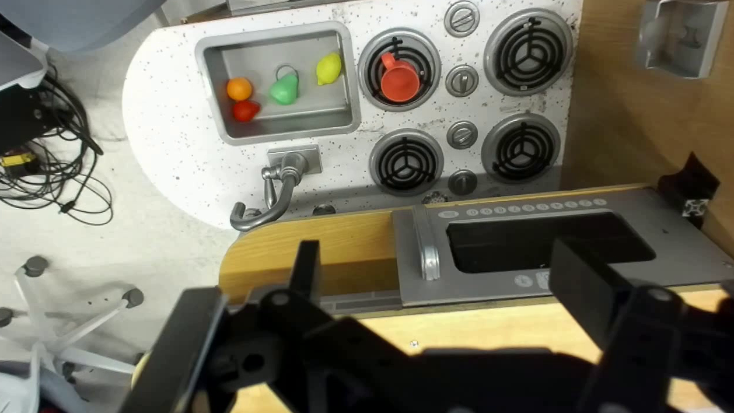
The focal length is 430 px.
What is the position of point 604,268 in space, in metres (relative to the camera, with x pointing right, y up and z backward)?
(0.073, -0.019, -0.133)

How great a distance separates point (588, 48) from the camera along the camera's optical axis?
24.81 inches

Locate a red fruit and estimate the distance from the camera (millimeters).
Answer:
(244, 111), 739 millimeters

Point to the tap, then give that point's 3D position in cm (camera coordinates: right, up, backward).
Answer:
(291, 171), at (-12.2, 5.7, -69.0)

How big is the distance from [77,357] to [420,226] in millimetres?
1762

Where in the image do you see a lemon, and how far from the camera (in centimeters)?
(329,67), 71.2 centimeters

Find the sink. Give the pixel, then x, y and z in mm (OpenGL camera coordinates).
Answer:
(256, 58), at (-190, 255, -737)

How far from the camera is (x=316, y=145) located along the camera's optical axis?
2.440ft

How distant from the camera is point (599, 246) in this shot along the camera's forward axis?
17.28 inches

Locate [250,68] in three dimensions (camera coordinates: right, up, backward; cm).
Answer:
(-20.3, 24.1, -74.4)

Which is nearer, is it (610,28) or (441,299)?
(441,299)

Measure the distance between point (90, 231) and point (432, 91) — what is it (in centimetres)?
140.3

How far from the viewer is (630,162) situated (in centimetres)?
55.8

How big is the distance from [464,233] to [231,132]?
0.46 metres

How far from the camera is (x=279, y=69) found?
744 mm

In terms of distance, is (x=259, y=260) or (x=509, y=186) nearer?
(x=259, y=260)

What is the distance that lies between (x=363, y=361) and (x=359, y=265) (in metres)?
0.49

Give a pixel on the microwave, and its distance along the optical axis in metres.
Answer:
(506, 247), 0.456 metres

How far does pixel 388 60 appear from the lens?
24.75 inches

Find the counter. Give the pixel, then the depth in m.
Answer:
[162, 112], 0.733 m

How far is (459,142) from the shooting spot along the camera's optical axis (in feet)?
2.43

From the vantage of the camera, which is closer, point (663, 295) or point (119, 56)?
point (663, 295)

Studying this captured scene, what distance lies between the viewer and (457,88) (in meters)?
0.69
